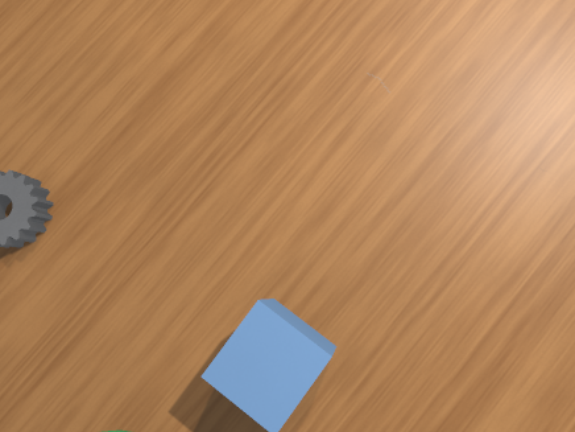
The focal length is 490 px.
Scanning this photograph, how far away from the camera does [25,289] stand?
0.661 ft

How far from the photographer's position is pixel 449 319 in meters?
0.176

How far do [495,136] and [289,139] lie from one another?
81 mm

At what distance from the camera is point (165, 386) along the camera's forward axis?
18.8 centimetres

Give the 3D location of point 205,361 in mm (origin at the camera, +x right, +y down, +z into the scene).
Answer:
(-30, 54, 187)

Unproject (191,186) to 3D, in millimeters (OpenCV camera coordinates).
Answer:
(-37, -11, 198)

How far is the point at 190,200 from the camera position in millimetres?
198

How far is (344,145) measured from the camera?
19.2 centimetres

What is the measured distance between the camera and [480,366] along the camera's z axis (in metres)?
0.172

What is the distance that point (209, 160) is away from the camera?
199 millimetres

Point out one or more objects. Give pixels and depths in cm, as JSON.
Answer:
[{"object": "cube", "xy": [269, 363], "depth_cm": 15.5}]

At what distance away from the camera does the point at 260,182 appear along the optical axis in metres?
0.195

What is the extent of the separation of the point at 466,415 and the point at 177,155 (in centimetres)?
14.7
